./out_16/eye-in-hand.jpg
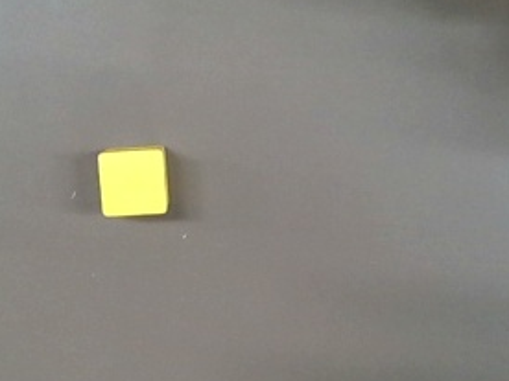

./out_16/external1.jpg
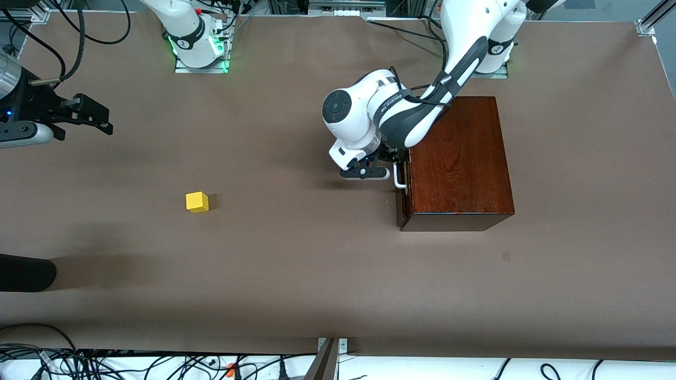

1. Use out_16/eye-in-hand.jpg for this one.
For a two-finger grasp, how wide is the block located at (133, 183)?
5.5 cm.
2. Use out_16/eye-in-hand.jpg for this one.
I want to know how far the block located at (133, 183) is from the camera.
54.5 cm.
